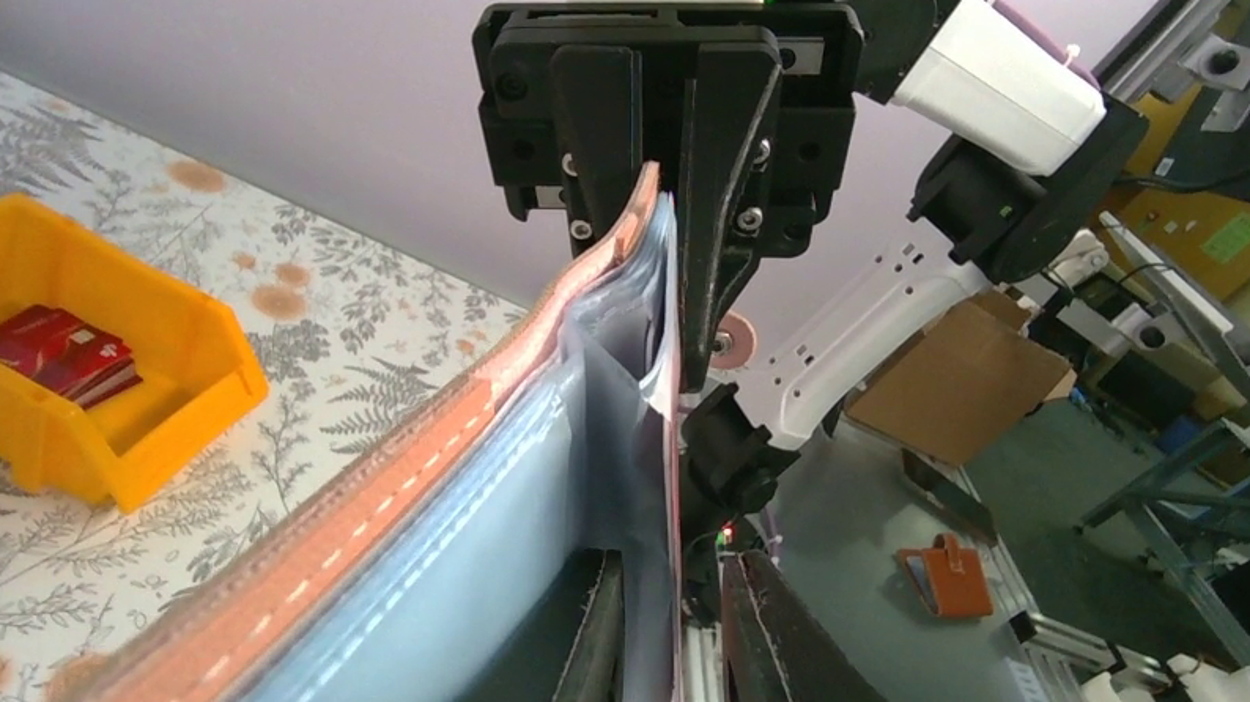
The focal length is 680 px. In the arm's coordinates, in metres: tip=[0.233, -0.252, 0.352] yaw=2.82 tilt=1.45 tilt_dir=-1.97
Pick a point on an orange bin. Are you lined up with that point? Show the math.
Orange bin: at (106, 452)
Going straight down, the gripper lands at: (663, 600)
Error right in the image ~ -0.179 m
Error up in the image ~ 0.203 m
Image right, in the arm's axes = (cos(yaw), sin(yaw)) = (cos(2.82), sin(2.82)) = (-0.949, 0.316)
Image up, in the arm's axes = (-sin(yaw), cos(yaw)) = (-0.316, -0.949)
Move = error right * image right + error up * image up = -0.179 * (-0.949, 0.316) + 0.203 * (-0.316, -0.949) = (0.106, -0.249) m
Target = tip + move = (0.233, -0.252) + (0.106, -0.249) = (0.339, -0.501) m
Distance to move = sqrt(0.106**2 + (-0.249)**2) = 0.271 m
Lined up (within 0.02 m)? 0.271 >= 0.02, so no
